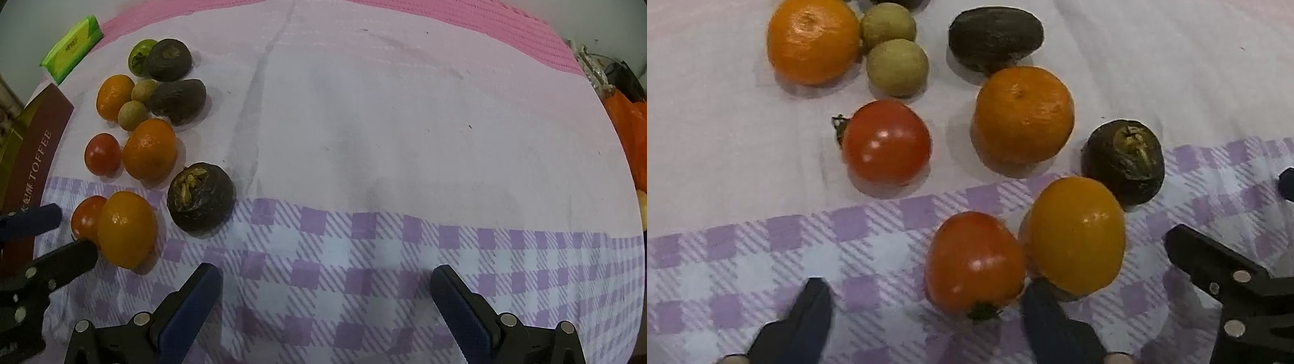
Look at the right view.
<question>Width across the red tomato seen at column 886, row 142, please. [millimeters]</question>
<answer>32 millimeters</answer>
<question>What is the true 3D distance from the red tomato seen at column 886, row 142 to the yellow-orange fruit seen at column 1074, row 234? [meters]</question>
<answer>0.069 meters</answer>
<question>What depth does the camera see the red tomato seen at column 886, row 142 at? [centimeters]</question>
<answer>13.4 centimeters</answer>
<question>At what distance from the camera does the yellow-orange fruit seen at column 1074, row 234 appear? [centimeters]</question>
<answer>12.3 centimeters</answer>
